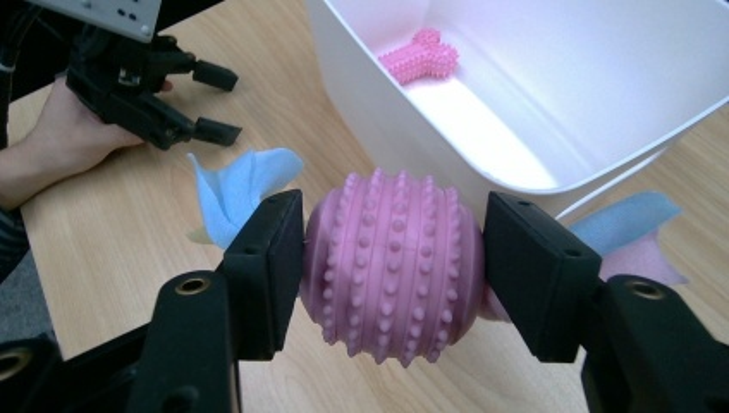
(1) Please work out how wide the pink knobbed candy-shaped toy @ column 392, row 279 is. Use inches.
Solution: Approximately 1.8 inches.
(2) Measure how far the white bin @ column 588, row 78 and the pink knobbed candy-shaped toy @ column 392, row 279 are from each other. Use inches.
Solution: Approximately 11.3 inches.
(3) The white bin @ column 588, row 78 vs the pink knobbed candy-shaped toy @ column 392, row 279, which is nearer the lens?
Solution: The pink knobbed candy-shaped toy.
